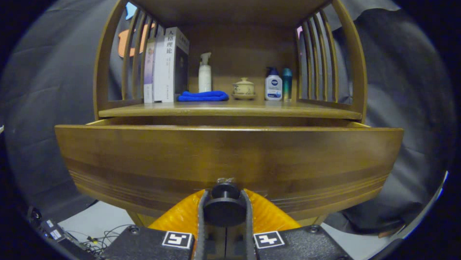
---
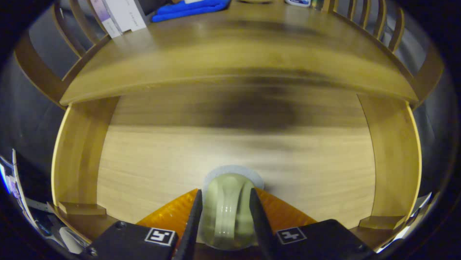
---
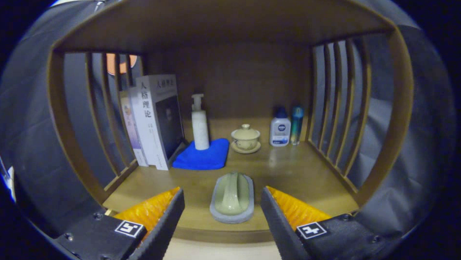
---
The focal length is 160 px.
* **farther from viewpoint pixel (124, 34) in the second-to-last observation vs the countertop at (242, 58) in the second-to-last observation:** Pixel (124, 34) in the second-to-last observation.
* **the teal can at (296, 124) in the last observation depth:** 44.3 centimeters.
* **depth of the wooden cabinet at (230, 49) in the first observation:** 49.8 centimeters.
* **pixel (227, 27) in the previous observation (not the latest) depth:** 14.5 centimeters.
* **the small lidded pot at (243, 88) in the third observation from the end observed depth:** 46.8 centimeters.
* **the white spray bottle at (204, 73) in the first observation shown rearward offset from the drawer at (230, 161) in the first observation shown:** 34.5 centimeters.
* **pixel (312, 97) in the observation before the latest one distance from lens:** 23.5 centimeters.
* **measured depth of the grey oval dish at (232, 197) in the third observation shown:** 21.6 centimeters.
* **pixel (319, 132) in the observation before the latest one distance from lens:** 20.8 centimeters.
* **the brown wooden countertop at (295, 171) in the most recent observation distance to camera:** 33.7 centimeters.
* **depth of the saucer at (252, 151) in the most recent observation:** 42.4 centimeters.
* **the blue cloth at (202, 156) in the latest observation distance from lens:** 39.8 centimeters.
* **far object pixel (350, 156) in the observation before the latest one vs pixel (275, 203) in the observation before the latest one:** Pixel (350, 156) in the observation before the latest one.
